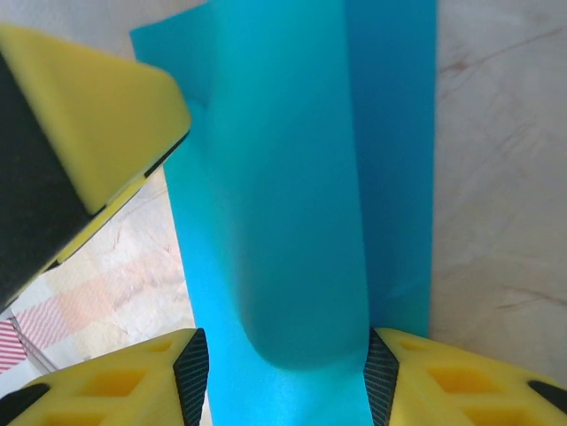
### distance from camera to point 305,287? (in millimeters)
Estimated at 101 mm.

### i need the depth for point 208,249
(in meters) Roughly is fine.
Around 0.13 m.

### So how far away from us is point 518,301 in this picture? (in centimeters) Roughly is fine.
7 cm from the camera.

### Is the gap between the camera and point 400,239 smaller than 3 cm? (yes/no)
No.

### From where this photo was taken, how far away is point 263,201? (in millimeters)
Maybe 100 mm.

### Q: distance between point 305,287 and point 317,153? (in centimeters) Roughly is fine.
4 cm or so.

